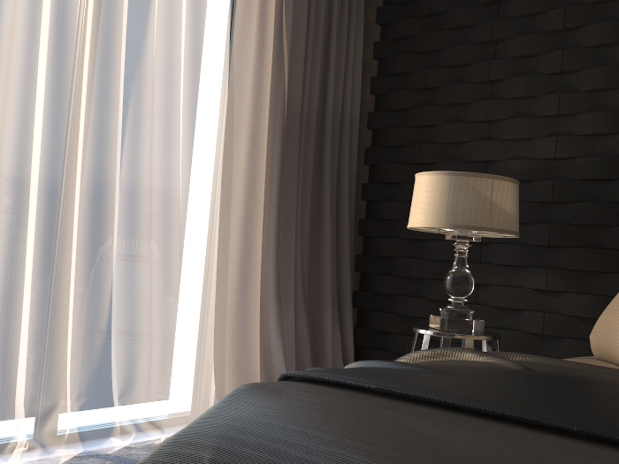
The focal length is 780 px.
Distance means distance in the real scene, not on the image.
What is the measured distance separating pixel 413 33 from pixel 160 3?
4.65 feet

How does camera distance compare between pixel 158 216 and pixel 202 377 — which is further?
pixel 202 377

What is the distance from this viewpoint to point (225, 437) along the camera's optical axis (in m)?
1.54

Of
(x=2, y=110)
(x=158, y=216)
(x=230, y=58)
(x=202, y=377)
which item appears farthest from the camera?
(x=230, y=58)

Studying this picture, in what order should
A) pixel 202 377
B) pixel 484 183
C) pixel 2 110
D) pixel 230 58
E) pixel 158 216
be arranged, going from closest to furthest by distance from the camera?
pixel 2 110, pixel 484 183, pixel 158 216, pixel 202 377, pixel 230 58

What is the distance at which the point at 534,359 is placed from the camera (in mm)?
1934

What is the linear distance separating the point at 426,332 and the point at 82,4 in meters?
1.82

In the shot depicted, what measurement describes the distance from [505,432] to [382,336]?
2.88m

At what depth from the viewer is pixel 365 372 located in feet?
5.64

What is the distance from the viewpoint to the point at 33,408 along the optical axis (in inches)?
118

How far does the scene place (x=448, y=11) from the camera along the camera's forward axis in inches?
156

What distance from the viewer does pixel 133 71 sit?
10.8 ft

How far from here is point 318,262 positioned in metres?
4.10

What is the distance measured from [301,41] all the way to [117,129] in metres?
1.24

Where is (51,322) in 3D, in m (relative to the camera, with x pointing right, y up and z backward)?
(-0.96, -0.34, -2.99)

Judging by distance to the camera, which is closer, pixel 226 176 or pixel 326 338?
pixel 226 176

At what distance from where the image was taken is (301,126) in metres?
4.02

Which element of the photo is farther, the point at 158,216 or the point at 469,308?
the point at 469,308

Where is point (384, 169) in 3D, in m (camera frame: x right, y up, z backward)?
(0.41, 0.34, -4.19)

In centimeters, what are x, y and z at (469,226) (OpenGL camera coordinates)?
(62, 2, -297)

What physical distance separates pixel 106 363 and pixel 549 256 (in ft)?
6.40

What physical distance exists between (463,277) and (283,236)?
110 cm

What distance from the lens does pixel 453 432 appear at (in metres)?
1.30
